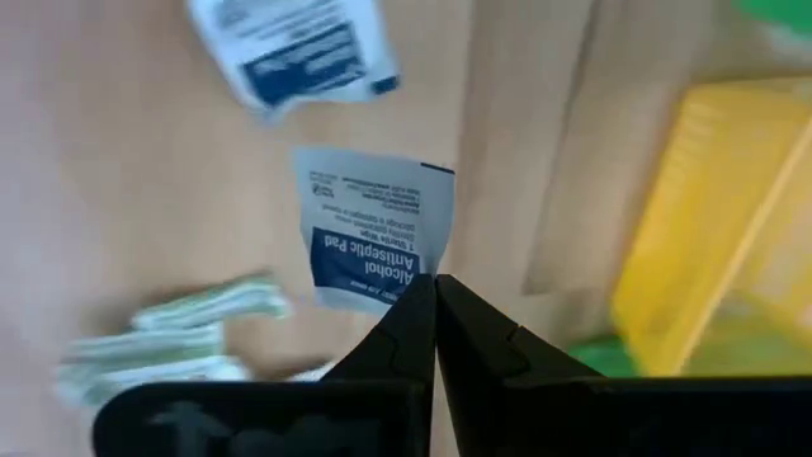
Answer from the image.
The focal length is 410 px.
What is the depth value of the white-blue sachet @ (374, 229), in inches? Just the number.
4.0
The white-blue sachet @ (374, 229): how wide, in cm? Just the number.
3.8
